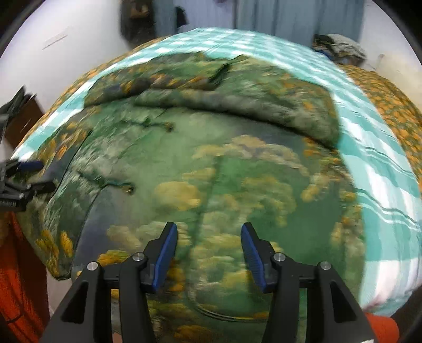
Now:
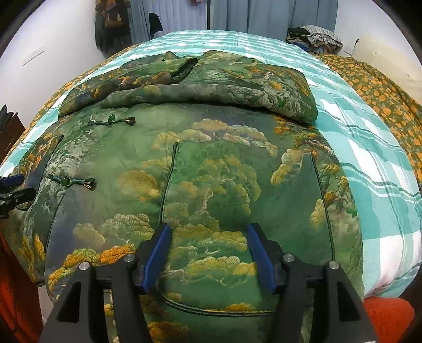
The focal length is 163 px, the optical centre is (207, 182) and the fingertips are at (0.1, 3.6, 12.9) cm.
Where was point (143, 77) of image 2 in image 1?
[179, 79]
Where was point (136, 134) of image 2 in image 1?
[176, 142]
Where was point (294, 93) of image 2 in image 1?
[324, 115]
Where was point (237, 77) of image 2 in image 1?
[273, 92]
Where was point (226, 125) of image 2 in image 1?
[264, 143]
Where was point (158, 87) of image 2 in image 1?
[196, 93]
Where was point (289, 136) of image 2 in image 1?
[317, 160]
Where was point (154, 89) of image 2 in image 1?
[192, 94]
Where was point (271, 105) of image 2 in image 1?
[304, 128]
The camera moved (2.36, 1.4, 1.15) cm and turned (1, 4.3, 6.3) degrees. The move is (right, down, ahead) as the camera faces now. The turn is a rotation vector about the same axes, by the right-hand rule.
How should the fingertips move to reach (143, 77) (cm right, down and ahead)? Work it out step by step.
Same point in image 1: (179, 79)
Lens distortion: too large to triangulate
Depth by eye: about 20.9 cm
Right of the camera: about -10.4 cm
Down from the camera: about -17.1 cm
From the fingertips = (right, down, depth) - fingertips = (-10.4, -17.1, 20.9) - (0.1, 3.6, 12.9) = (-10.5, -20.7, 8.0) cm
Between the fingers? no
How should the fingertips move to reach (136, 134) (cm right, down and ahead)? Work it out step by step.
Same point in image 1: (176, 142)
Lens distortion: too large to triangulate
Depth by eye: about 15.1 cm
Right of the camera: about -7.3 cm
Down from the camera: about -5.0 cm
From the fingertips = (right, down, depth) - fingertips = (-7.3, -5.0, 15.1) - (0.1, 3.6, 12.9) = (-7.4, -8.6, 2.2) cm
Between the fingers? no
